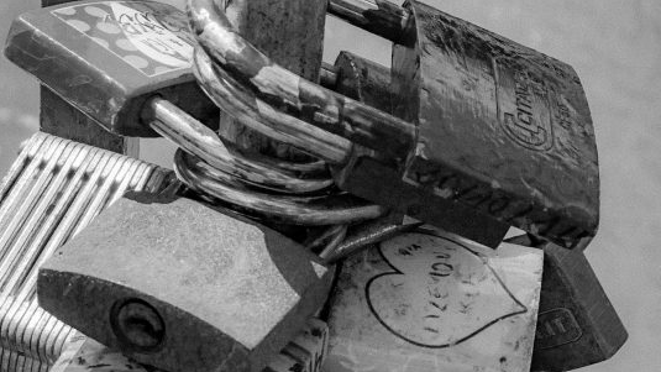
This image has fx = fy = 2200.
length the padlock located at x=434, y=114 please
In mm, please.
83mm

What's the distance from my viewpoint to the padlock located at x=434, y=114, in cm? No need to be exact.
41cm

